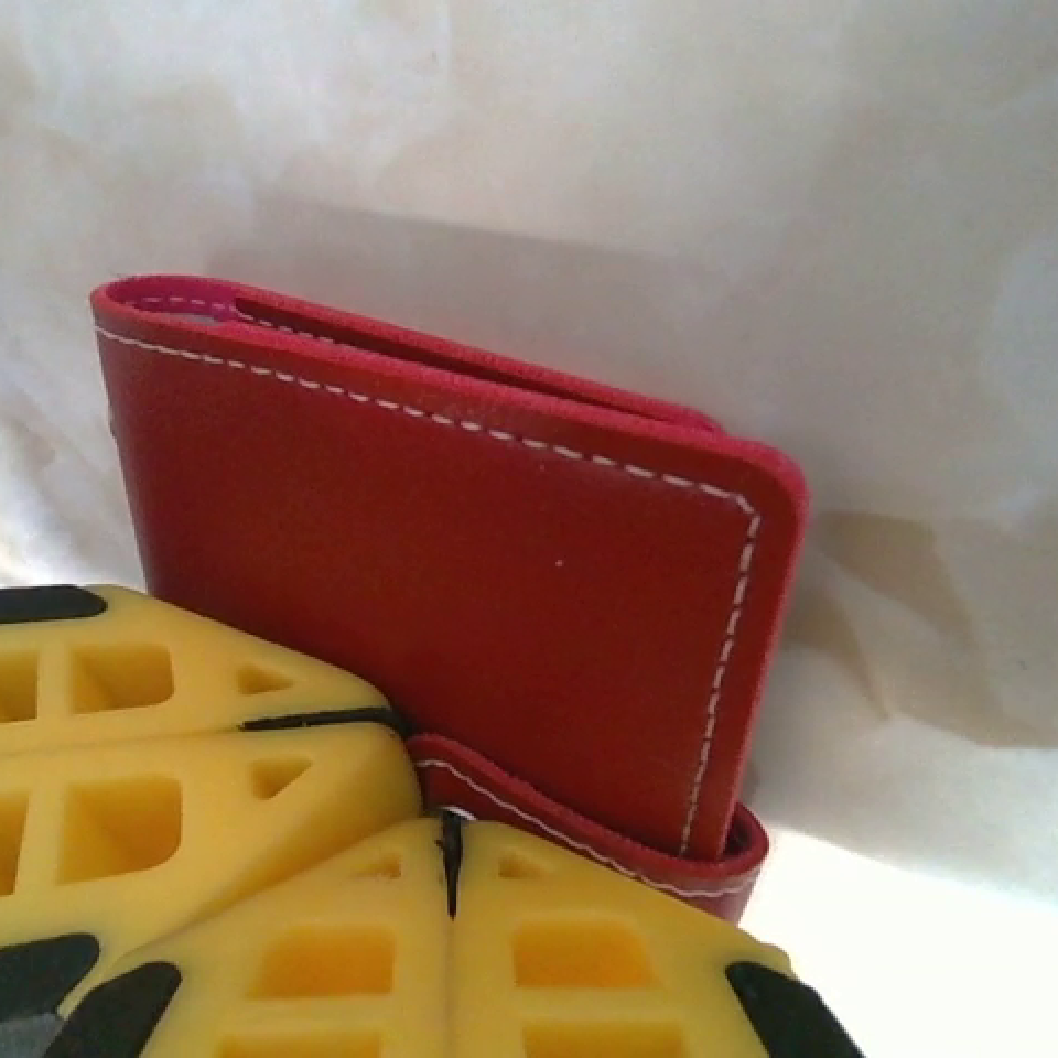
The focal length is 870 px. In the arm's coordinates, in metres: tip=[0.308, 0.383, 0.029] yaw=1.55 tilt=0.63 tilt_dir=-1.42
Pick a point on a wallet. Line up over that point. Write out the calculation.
Wallet: pixel (547, 556)
Spot straight below the gripper: (553, 752)
Gap right in the image ≈ 0.004 m
Gap up in the image ≈ 0.039 m
Image right, in the arm's axes = (cos(yaw), sin(yaw)) = (cos(1.55), sin(1.55)) = (0.021, 1.000)
Image up, in the arm's axes = (-sin(yaw), cos(yaw)) = (-1.000, 0.021)
Move = gap right × image right + gap up × image up = 0.004 × (0.021, 1.000) + 0.039 × (-1.000, 0.021) = (-0.039, 0.005) m
Goal = tip + move = (0.308, 0.383) + (-0.039, 0.005) = (0.269, 0.388) m
Distance to move = √((-0.039)² + 0.005²) = 0.039 m
Lined up before moving (within 0.02 m)? 0.039 ≥ 0.02, so no
